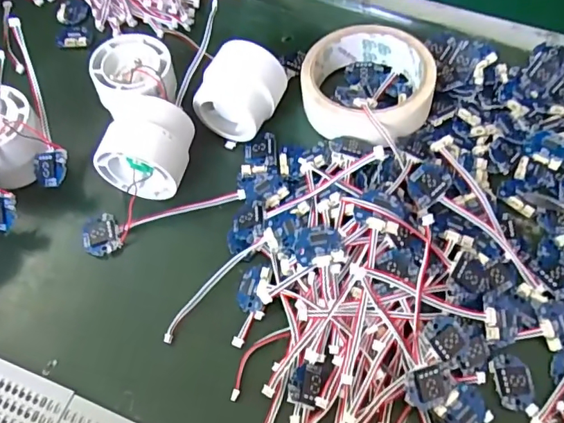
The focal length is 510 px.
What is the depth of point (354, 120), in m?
0.36
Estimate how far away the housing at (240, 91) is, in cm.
36.6
